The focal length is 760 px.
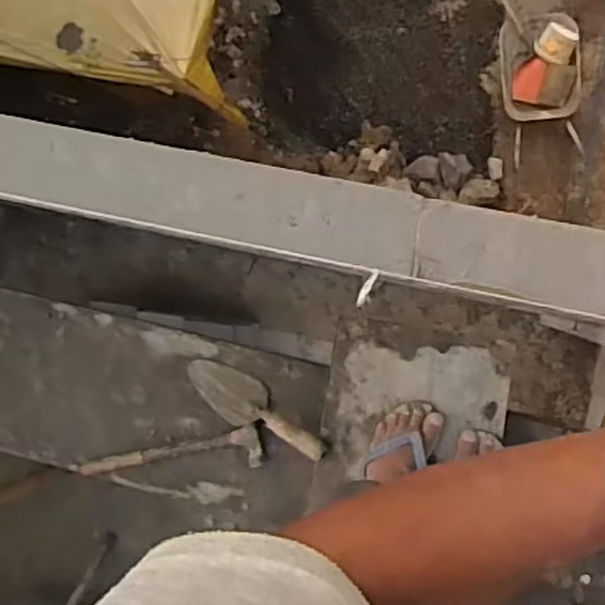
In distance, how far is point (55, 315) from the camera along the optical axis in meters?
1.449

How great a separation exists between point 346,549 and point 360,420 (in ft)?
3.172

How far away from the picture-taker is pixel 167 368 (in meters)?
1.433

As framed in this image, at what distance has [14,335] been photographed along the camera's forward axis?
145.4 cm

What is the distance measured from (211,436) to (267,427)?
12.3 cm

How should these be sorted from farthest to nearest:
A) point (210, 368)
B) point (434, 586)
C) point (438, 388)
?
point (210, 368), point (438, 388), point (434, 586)

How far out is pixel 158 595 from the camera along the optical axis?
0.314 metres

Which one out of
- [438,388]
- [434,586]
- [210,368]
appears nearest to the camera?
[434,586]

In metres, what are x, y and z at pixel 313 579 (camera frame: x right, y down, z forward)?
(0.005, 0.115, 0.311)

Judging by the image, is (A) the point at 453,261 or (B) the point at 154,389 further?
(B) the point at 154,389

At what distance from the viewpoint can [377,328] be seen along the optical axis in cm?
129.5

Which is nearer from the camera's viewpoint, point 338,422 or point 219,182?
point 219,182

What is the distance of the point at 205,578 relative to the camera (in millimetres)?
318

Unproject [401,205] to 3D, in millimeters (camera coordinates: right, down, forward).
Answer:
(86, -83, 654)

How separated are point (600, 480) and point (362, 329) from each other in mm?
961

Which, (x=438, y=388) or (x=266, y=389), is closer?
(x=438, y=388)

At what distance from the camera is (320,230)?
66.8 cm

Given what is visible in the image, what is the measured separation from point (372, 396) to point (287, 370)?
0.596 feet

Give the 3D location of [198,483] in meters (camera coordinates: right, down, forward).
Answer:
(-0.194, 0.342, 1.449)

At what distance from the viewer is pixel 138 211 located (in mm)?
699

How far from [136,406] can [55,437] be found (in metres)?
0.239

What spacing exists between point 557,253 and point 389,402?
0.705 m

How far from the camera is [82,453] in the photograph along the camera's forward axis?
156.3 cm
